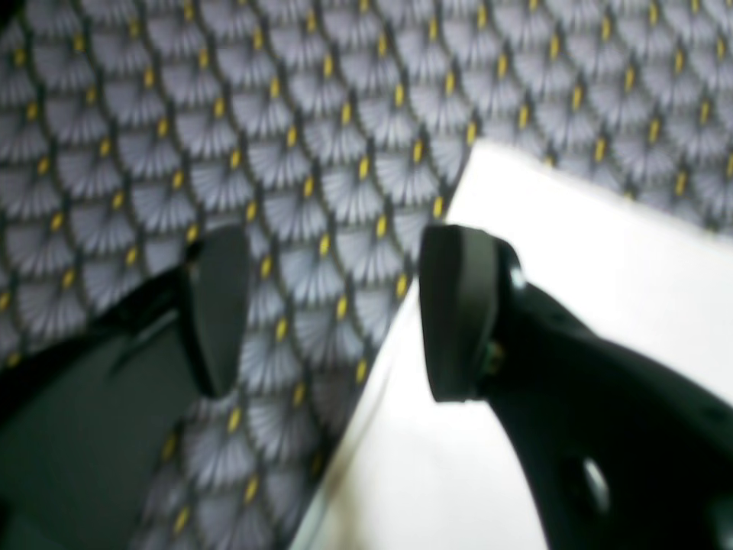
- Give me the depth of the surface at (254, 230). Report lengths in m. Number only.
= 0.188
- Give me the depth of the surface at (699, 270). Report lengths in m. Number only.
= 0.198
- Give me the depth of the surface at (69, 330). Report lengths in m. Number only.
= 0.173
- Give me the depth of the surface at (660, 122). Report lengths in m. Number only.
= 0.213
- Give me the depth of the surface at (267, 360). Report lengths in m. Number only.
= 0.177
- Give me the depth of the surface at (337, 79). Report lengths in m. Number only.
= 0.207
